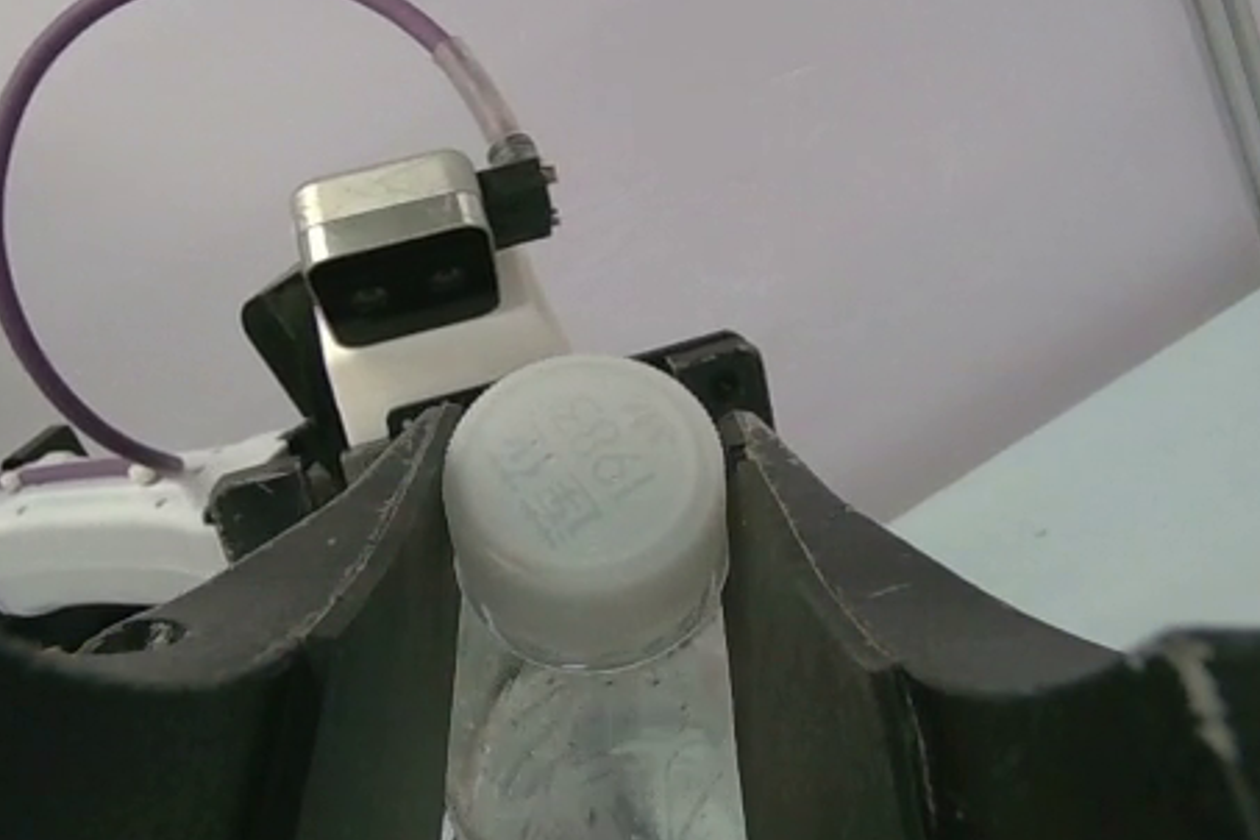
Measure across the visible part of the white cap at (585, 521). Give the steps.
Real size ≈ 3.5 cm
Opposite edges: (585, 357), (585, 663)
Size in the image = 663 - 357 = 306 px
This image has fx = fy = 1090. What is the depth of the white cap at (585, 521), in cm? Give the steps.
Distance = focal length × real size / size in the image = 1090 × 3.5 / 306 = 12.5 cm
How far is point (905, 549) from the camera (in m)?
0.096
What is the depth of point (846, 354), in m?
0.872
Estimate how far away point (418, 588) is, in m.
0.101
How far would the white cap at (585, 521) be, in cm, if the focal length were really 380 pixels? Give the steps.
Distance = focal length × real size / size in the image = 380 × 3.5 / 306 = 4.3 cm
